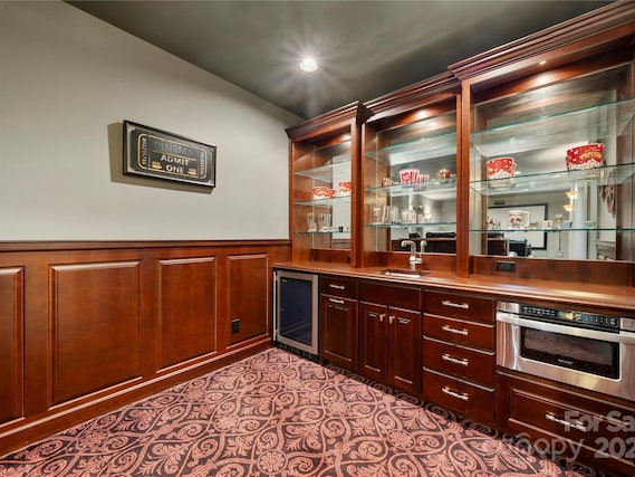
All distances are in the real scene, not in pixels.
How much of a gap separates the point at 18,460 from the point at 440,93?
12.3 feet

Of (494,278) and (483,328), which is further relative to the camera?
(494,278)

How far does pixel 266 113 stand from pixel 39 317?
8.63 feet

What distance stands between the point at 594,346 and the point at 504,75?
183cm

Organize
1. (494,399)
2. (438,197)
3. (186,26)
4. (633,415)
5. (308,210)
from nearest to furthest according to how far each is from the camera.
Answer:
(633,415), (494,399), (186,26), (438,197), (308,210)

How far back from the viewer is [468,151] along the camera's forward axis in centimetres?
208

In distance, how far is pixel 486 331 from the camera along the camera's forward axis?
1.72 m

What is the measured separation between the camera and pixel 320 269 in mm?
2658

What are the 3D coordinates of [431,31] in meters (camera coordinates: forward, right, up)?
(2.05, 0.86, 1.56)

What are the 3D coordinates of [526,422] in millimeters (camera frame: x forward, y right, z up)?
(1574, 1217, -1073)

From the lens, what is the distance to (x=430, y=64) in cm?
244

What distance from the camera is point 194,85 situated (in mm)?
2515

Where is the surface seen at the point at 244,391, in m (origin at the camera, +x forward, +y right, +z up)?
(2.24, -0.59, -1.24)

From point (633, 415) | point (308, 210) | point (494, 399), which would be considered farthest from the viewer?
point (308, 210)

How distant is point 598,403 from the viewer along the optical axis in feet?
4.52

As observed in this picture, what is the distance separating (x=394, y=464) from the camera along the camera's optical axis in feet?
4.94

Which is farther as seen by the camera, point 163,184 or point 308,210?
point 308,210

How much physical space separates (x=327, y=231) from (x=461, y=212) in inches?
63.7

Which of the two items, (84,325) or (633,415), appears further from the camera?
(84,325)

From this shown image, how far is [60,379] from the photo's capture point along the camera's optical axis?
5.99 ft

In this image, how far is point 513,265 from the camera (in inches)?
82.1

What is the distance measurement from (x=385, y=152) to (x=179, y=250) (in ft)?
7.30

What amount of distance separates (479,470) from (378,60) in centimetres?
299
